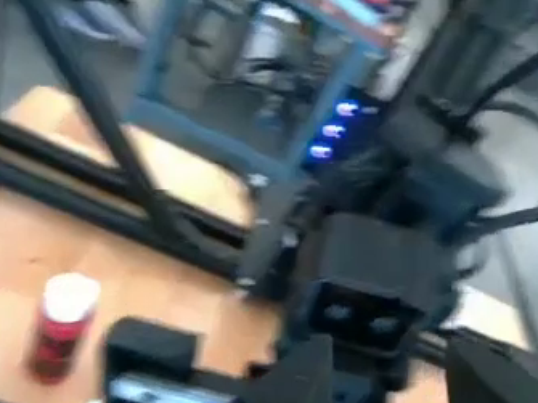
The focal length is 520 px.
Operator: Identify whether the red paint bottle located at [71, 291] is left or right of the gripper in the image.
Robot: Left.
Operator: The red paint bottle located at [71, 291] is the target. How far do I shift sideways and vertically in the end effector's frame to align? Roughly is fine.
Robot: Left 8 in / down 3 in.
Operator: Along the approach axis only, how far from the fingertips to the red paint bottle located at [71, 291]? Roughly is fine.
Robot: About 9 in.
